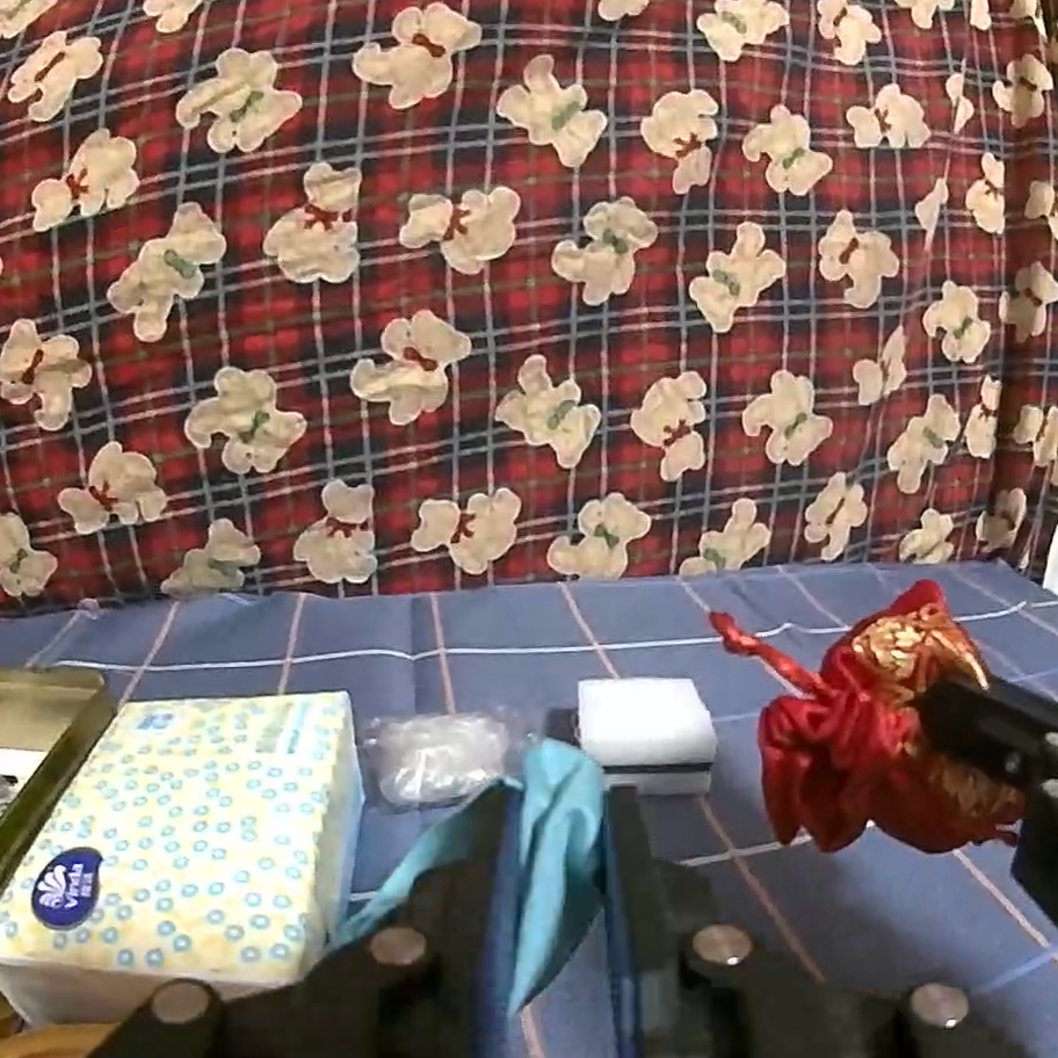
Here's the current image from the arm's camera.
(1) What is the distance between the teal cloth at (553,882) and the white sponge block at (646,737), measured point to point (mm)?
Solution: 180 mm.
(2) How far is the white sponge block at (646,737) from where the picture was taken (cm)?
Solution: 27.7 cm.
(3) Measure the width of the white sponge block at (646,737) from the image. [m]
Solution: 0.057 m.
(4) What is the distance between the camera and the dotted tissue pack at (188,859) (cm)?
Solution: 15.7 cm.
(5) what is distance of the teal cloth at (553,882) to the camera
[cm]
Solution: 10.0 cm.
